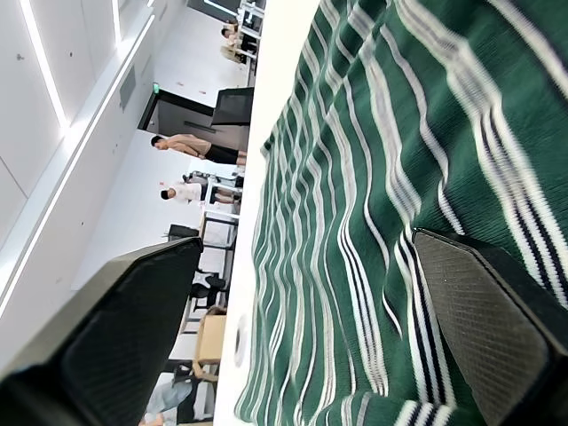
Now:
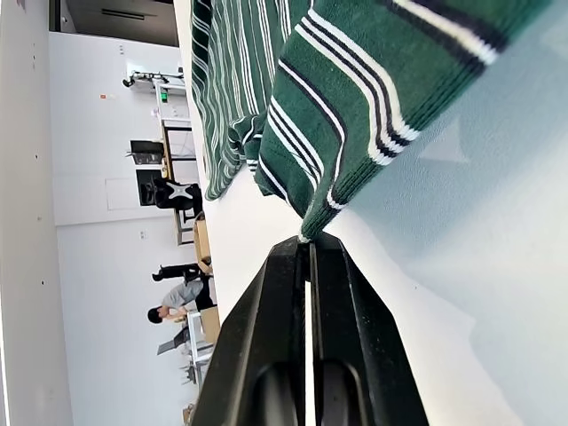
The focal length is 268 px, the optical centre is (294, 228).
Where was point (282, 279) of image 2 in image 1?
on the gripper
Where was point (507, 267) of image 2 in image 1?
out of view
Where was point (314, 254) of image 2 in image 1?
moved
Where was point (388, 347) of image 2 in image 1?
on the gripper
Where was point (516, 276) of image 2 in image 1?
out of view
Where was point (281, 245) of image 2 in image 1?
out of view
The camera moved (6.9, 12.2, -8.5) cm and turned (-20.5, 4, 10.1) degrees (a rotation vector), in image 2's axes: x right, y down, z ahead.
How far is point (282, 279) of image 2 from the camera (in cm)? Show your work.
In image 1: it moves with the camera, so can't triangulate
Depth by eye ≈ 6.8 cm
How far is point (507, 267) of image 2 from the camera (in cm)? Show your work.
In image 1: out of view, so can't triangulate
Depth by eye ≈ 8.0 cm
